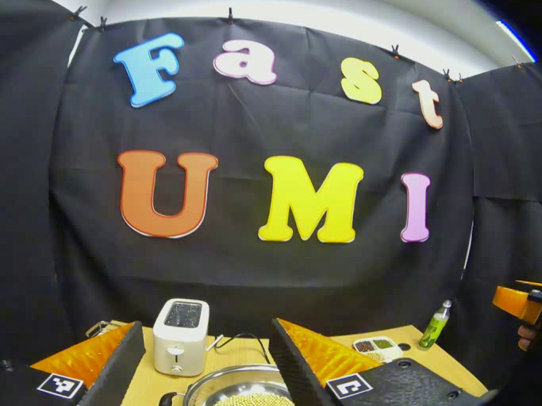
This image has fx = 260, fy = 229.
Comparing the white toaster at x=181, y=338 with the point at x=120, y=132, the object at greater depth is the point at x=120, y=132.
The image puts the steel pot at x=241, y=402 at a depth of 35.4 cm.
Along the camera's viewing axis, the point at x=309, y=52 is 86.2 cm out.
Measured from the camera, the point at x=109, y=44 is 66.8 cm away.
Between the point at x=179, y=239 and the point at x=179, y=311, the nearer to the camera turns out to be the point at x=179, y=311.
The range from the camera to the point at x=297, y=171 is 85.6 cm.
